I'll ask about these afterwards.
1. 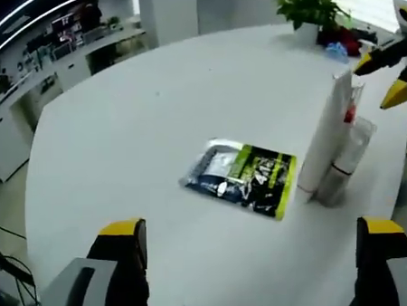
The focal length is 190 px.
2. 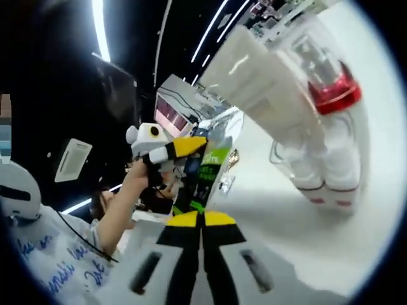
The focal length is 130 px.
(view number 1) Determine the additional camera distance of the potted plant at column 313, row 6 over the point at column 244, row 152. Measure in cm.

Approx. 30.4 cm.

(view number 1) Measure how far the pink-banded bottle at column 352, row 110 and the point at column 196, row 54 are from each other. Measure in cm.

Approx. 71.9 cm.

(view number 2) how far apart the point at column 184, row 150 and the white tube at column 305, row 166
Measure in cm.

Approx. 16.1 cm.

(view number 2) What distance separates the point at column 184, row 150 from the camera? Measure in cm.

Approx. 19.6 cm.

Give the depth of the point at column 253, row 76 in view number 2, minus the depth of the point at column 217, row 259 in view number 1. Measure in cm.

-14.0 cm.

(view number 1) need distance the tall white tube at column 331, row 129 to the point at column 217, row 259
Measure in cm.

Approx. 19.2 cm.

